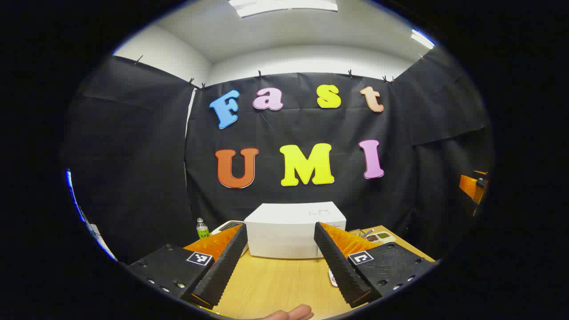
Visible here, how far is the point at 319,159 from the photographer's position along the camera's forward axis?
0.833 meters

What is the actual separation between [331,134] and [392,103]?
67.6cm

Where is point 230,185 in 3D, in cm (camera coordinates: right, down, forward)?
(-33.0, 16.8, 84.8)

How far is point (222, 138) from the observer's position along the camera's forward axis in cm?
89.8

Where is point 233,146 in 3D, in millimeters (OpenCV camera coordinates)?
(-320, -115, 886)

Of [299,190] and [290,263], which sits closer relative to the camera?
[290,263]

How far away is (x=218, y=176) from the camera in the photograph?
859mm

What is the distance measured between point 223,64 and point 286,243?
2.317m

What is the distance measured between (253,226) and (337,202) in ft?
1.779

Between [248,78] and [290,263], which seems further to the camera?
[248,78]

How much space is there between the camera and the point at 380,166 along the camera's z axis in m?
0.773

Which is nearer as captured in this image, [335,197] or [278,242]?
[278,242]

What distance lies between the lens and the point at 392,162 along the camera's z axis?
2.503 feet

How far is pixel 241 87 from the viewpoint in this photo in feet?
3.076

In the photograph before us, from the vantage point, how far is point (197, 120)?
91.4cm

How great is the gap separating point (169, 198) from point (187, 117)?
0.707 metres

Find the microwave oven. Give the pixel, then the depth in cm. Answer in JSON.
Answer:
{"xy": [294, 230], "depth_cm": 44.9}

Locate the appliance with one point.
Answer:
(227, 225)

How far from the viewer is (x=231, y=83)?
3.100ft
